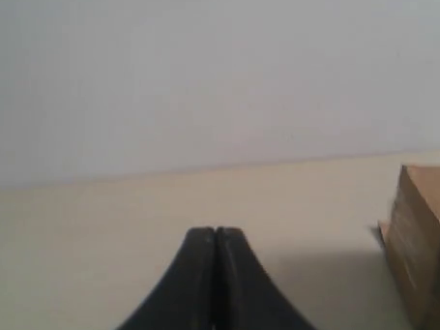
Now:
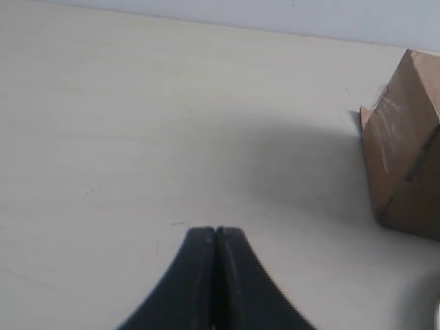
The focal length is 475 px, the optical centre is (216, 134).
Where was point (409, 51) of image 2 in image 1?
[404, 167]
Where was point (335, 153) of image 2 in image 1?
[363, 275]
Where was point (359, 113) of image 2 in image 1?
[378, 228]
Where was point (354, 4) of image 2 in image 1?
[350, 123]
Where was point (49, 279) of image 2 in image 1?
out of view
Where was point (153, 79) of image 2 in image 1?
[176, 232]
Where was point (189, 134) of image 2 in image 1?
hidden
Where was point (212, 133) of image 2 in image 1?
hidden
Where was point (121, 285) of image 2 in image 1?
out of view
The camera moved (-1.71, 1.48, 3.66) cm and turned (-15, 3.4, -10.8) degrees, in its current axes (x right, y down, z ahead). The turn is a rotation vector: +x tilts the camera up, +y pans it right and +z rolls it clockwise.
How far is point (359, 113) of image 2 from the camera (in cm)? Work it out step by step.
Match in image 1: (378, 228)
Lens distortion: small
With the camera's turn undone = (378, 228) rotated by (15, -3.4, 10.8) degrees = (336, 127)
Shift in x = 336 - 359 = -23 px
Pixels from centre = 336 - 216 = 120 px
Depth = (focal length × move right - pixels from centre × move ahead) / shift = (475 × (-1.71) - 120 × 3.66) / (-23) = (-812.25 - 439.2) / (-23) = -1251.45 / (-23) = 54.4 cm
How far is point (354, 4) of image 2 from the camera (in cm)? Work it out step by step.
Match in image 1: (350, 123)
Lens distortion: small
With the camera's turn undone = (350, 123) rotated by (15, -3.4, 10.8) degrees = (336, 21)
Shift in x = 336 - 354 = -18 px
Pixels from centre = 336 - 216 = 120 px
Depth = (focal length × move right - pixels from centre × move ahead) / shift = (475 × (-1.71) - 120 × 3.66) / (-18) = (-812.25 - 439.2) / (-18) = -1251.45 / (-18) = 69.5 cm
